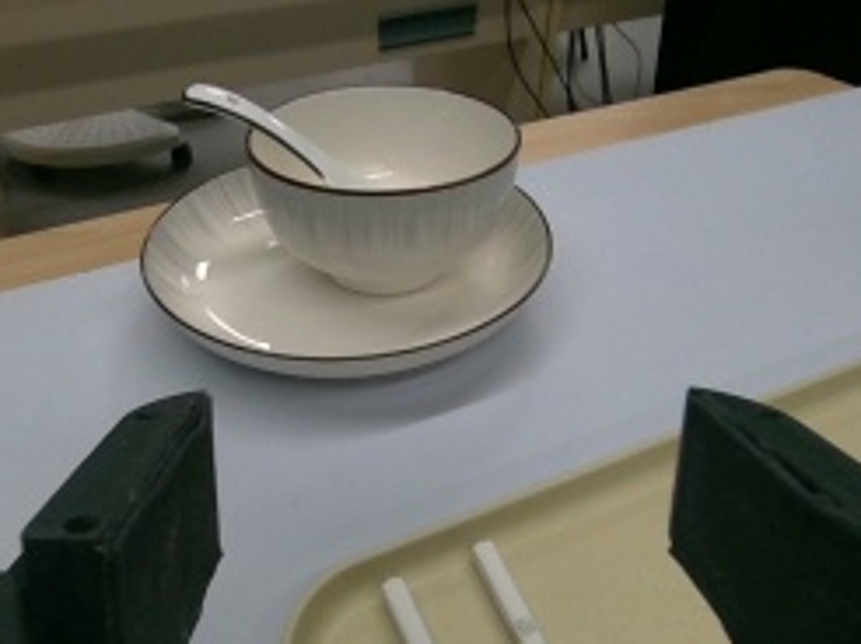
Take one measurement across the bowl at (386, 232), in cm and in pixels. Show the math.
Actual size ≈ 10.2 cm
Edge pixels: (257, 190), (512, 190)
Apparent size = 512 - 257 = 255 px
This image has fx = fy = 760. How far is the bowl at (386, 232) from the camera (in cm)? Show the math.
Depth = focal length × actual size / apparent size = 760 × 10.2 / 255 = 30.4 cm
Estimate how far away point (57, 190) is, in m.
1.809
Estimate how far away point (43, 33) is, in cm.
116.8
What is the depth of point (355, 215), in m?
0.283
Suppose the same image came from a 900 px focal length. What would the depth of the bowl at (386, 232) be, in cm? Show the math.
Depth = focal length × actual size / apparent size = 900 × 10.2 / 255 = 36.0 cm
